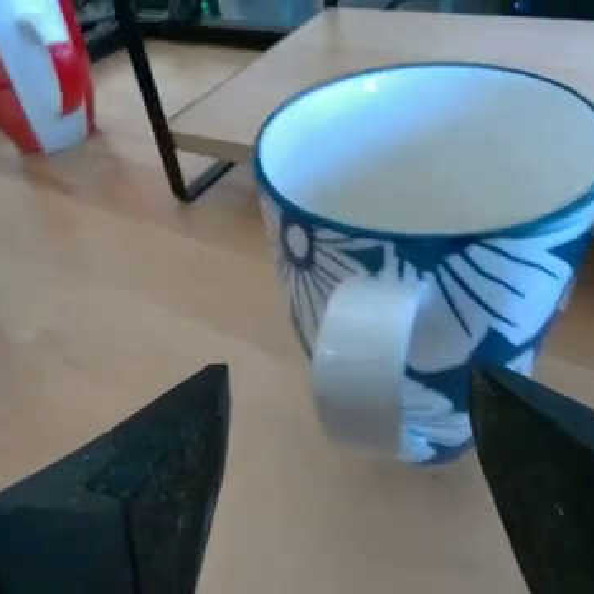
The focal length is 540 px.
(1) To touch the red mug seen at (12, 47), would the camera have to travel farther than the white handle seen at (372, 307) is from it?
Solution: yes
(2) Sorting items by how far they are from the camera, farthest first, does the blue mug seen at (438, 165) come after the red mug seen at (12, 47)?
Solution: yes
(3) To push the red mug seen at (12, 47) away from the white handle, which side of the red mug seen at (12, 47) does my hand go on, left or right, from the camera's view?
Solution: right
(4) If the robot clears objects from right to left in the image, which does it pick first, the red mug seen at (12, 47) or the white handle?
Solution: the white handle
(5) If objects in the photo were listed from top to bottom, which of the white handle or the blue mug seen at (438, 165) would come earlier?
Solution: the blue mug
